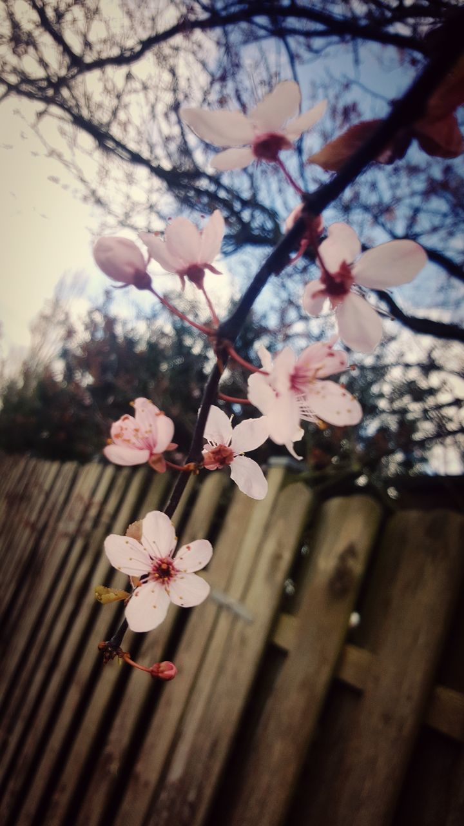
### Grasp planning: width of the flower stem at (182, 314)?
0.001 m.

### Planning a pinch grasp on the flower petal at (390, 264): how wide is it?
0.009 m.

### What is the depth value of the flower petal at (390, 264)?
0.101 m.

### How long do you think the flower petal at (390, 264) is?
0.014 m.

